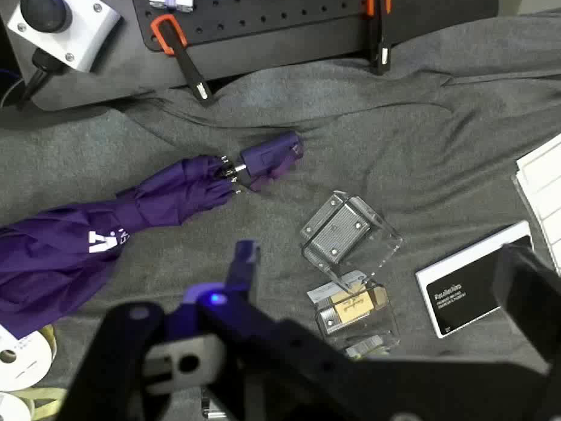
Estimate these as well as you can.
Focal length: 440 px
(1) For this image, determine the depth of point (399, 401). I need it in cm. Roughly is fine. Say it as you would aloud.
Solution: seven centimetres
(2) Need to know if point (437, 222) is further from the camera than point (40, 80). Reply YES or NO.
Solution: YES
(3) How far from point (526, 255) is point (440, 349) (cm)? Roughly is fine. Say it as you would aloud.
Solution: sixty-five centimetres
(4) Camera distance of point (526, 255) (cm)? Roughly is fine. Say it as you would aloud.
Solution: fourteen centimetres
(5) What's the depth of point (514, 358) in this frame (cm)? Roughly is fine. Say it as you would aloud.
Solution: seventy-six centimetres
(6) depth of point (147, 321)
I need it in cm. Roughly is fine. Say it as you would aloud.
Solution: ten centimetres
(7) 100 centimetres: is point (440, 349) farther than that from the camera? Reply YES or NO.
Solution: NO
